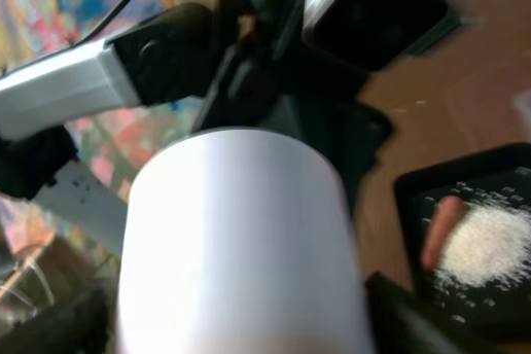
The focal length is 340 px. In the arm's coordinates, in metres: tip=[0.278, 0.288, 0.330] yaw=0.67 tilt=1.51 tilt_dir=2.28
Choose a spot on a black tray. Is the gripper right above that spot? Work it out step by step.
Black tray: pixel (523, 318)
Spot straight below the gripper: (229, 306)
Error right in the picture: about 0.144 m
Error up in the picture: about 0.168 m (measured parallel to the ground, though from here the point appears below the landing spot)
Picture right, in the arm's axes = (cos(yaw), sin(yaw)) = (cos(0.67), sin(0.67)) = (0.784, 0.621)
Picture up, in the arm's axes = (-sin(yaw), cos(yaw)) = (-0.621, 0.784)
Move = error right * picture right + error up * picture up = 0.144 * (0.784, 0.621) + 0.168 * (-0.621, 0.784) = (0.009, 0.221) m
Target = tip + move = (0.278, 0.288) + (0.009, 0.221) = (0.287, 0.509) m
Distance to move = sqrt(0.009^2 + 0.221^2) = 0.221 m
Lined up (within 0.02 m)? 0.221 >= 0.02, so no
